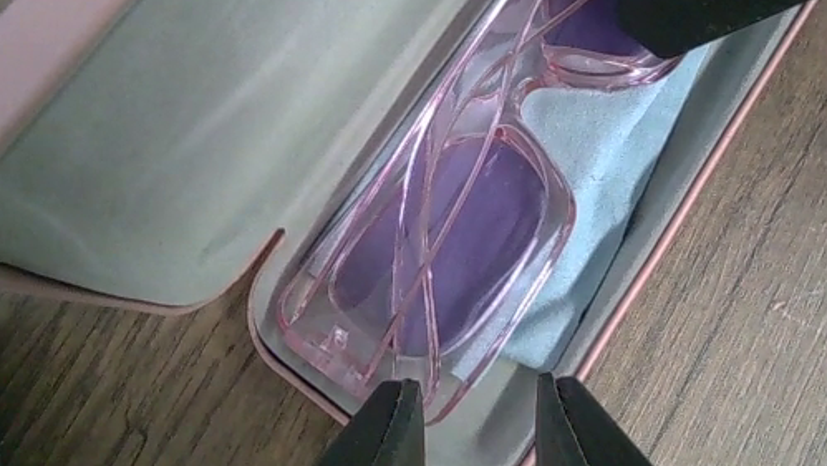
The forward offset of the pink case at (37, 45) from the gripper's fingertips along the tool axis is 1.1 cm.
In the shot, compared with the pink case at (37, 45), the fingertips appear lower.
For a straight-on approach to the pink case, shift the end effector 5.7 cm left and 5.2 cm up.
